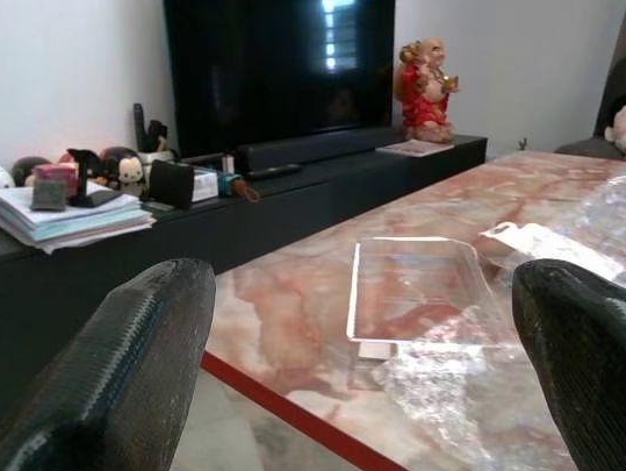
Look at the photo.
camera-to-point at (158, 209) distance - 1078 mm
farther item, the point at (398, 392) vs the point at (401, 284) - the point at (401, 284)
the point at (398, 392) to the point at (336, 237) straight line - 255 mm
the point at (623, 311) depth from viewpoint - 69 mm
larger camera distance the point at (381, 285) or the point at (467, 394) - the point at (381, 285)
